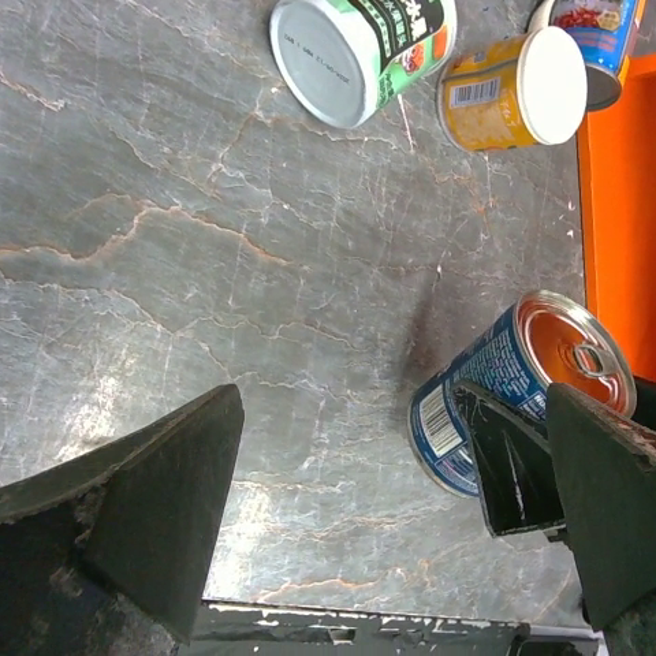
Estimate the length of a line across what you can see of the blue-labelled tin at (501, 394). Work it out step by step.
Real size ≈ 13.3 cm
Endpoints: (411, 442), (611, 337)
Size in pixels = sqrt((611 - 411)^2 + (442 - 337)^2) = 226 px
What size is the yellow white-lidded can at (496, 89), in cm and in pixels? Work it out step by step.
Real size ≈ 9.3 cm
Endpoints: (438, 95), (585, 82)
Size in pixels = sqrt((585 - 438)^2 + (95 - 82)^2) = 148 px
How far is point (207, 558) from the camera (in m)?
0.122
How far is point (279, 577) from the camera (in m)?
0.315
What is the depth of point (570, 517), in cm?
12.5
